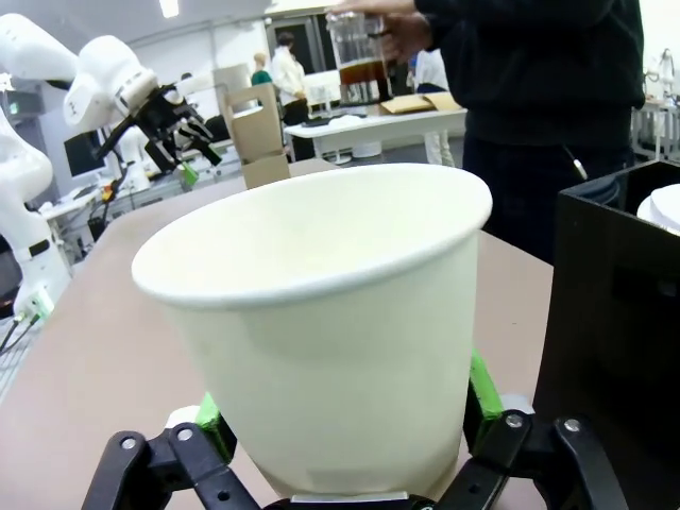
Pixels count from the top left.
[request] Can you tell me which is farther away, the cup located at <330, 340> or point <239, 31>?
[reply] point <239, 31>
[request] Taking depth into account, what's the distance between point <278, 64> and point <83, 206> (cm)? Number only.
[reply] 294.7
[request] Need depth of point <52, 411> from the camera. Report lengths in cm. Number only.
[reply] 27.3
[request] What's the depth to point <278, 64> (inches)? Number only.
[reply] 157.5
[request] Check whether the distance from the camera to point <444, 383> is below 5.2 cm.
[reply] Nope.
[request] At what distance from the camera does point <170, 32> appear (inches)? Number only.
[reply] 202.5
